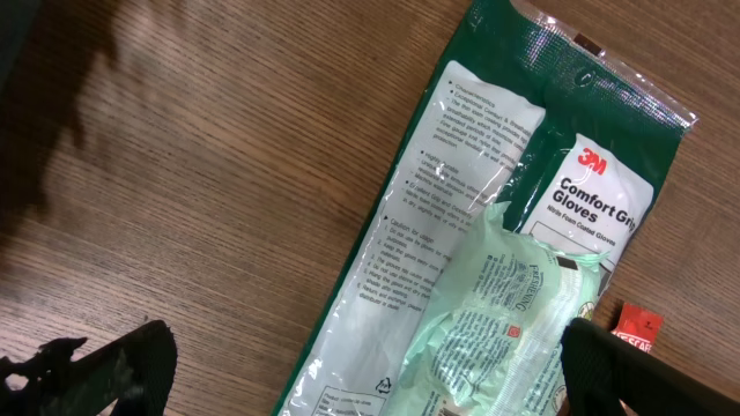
If the end effector travels 200 millimeters straight along where it's pointed, does it stop short of the red packet near [638, 325]? (yes/no) Answer: no
If the end effector travels 180 millimeters straight along where it's pointed, does it stop short of the green pack near [546, 132]? (yes/no) Answer: no
Tell me the sideways distance I'd have to cover to line up with the red packet near [638, 325]. I need it in millimeters. Answer: 145 to the right
Should the end effector go left or right so it's aligned with the green pack near [546, 132]? Answer: right
